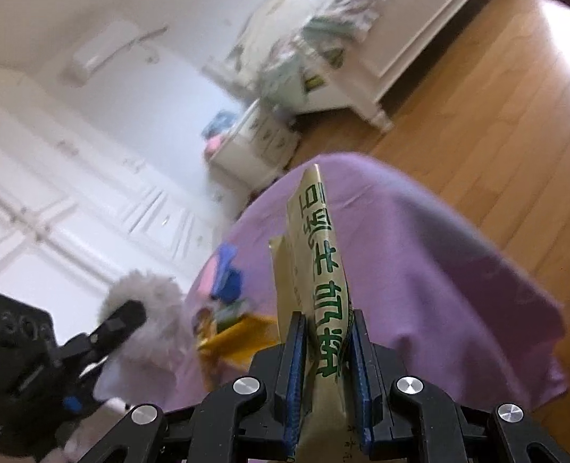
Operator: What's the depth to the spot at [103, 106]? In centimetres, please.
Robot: About 236.8 cm from the camera.
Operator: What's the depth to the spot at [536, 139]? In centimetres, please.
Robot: About 78.6 cm from the camera.
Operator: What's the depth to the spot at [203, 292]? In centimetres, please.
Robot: About 54.9 cm from the camera.
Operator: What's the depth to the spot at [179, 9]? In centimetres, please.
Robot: About 284.4 cm from the camera.
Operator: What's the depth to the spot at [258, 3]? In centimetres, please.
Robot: About 298.5 cm from the camera.
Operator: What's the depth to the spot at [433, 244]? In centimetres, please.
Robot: About 25.6 cm from the camera.
